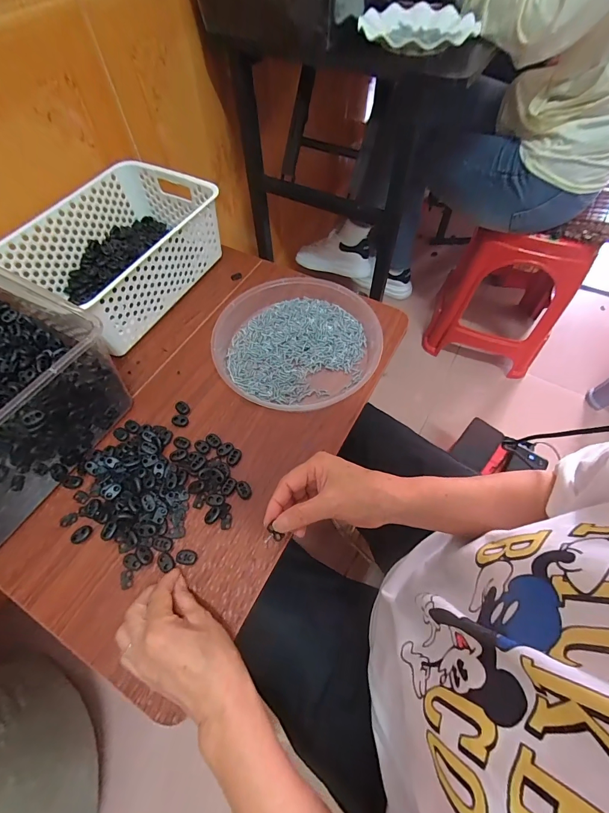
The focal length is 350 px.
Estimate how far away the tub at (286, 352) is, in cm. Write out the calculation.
Endpoints: (210, 343), (382, 343)
Actual size: about 25.0 cm
Size in pixels = 382 - 210 = 172 px
Distance = focal length * actual size / size in pixels = 350 * 25.0 / 172 = 50.9 cm
